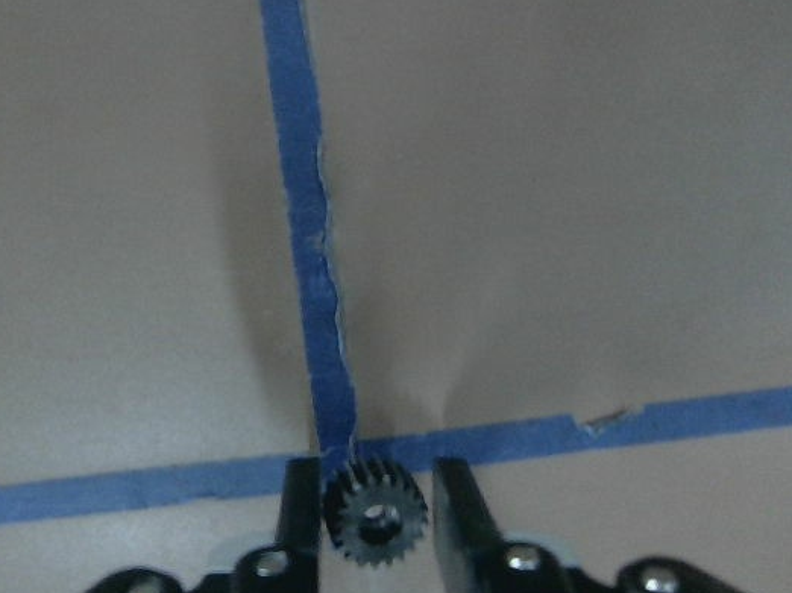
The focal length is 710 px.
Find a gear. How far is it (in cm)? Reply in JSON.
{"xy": [374, 499], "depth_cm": 15.0}
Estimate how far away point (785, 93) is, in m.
0.15
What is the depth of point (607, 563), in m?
0.17
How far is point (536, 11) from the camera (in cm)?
14.9
